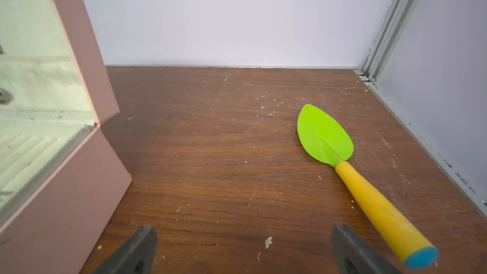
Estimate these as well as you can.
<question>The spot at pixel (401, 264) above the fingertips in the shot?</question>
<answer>no</answer>
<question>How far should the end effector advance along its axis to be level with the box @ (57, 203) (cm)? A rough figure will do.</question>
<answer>4cm</answer>
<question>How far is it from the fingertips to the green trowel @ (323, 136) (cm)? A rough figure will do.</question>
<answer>22cm</answer>
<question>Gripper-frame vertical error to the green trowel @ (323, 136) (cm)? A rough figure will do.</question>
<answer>4cm down</answer>
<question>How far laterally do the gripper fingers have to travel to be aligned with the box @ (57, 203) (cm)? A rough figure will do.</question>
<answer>14cm to the left</answer>
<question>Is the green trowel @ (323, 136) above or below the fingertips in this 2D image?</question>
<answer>above</answer>
